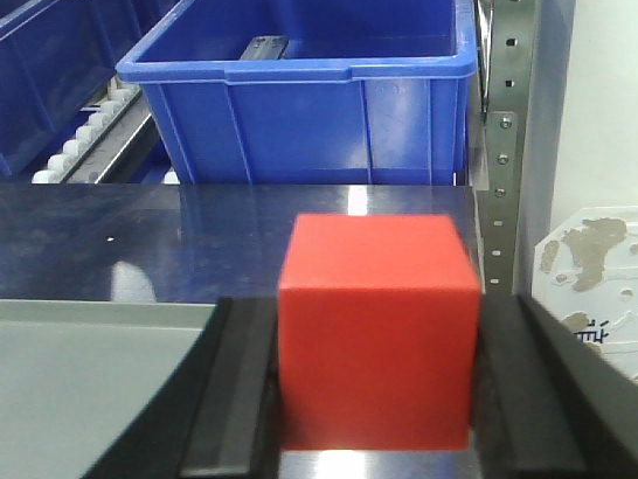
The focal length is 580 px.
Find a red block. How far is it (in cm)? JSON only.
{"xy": [376, 327], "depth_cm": 9.4}
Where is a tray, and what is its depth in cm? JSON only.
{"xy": [95, 380], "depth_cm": 38.2}
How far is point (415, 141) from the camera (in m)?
0.581
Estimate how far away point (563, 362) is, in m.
0.090
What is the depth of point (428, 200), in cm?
55.5
